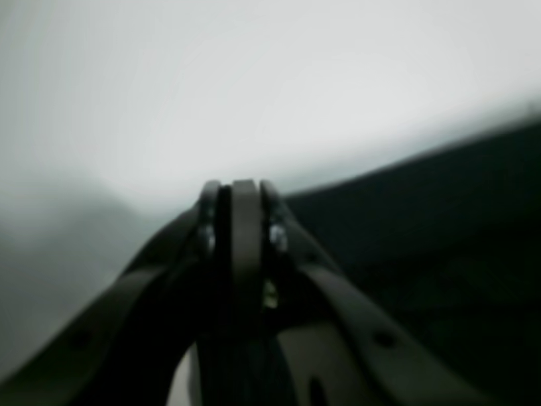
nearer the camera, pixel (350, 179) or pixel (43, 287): pixel (350, 179)
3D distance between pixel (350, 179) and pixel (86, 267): 7.0 in
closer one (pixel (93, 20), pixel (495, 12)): pixel (495, 12)
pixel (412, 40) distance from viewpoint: 8.8 in
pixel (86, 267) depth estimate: 9.1 in
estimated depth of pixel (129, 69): 9.8 in
